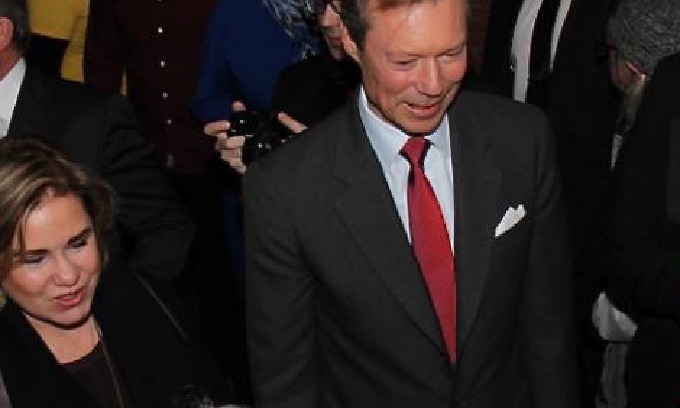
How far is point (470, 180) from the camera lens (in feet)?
7.13

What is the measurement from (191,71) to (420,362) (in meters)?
2.76

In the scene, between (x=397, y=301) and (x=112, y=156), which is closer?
(x=397, y=301)

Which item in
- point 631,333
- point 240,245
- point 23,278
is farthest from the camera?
point 240,245

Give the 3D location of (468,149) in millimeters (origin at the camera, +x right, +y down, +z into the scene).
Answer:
(263, -110, 2194)

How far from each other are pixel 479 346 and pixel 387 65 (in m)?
0.61

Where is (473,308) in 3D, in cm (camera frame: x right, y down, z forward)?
(27, 21, 214)

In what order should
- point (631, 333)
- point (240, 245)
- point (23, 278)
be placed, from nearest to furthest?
point (23, 278), point (631, 333), point (240, 245)

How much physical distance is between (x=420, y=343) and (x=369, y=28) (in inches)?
25.1

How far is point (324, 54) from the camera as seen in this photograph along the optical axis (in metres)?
3.25

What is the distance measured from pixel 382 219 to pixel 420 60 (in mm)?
320

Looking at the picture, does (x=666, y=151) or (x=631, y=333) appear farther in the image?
(x=631, y=333)

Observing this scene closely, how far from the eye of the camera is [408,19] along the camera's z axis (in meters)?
2.04

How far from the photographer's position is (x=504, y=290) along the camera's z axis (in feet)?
7.23

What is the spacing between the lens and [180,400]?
223 cm

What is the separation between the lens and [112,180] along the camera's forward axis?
2.97m

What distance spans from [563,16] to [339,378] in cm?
209

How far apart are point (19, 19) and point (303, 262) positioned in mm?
1477

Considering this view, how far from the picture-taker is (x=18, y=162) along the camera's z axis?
218cm

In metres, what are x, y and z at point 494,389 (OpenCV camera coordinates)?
(0.33, 0.40, 2.27)

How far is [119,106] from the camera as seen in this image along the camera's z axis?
300 cm

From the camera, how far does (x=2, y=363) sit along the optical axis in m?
2.01

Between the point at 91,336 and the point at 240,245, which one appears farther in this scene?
the point at 240,245
